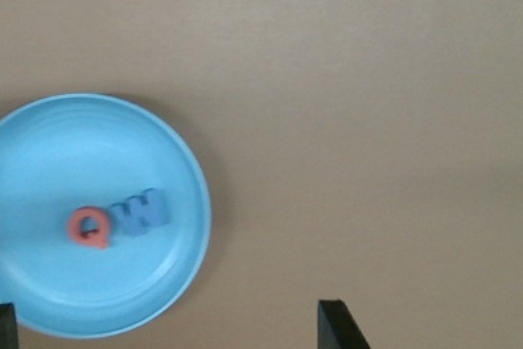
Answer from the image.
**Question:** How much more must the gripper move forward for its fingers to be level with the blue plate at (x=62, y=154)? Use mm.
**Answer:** Something like 251 mm.

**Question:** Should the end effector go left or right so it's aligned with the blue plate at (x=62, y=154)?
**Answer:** Hmm, left.

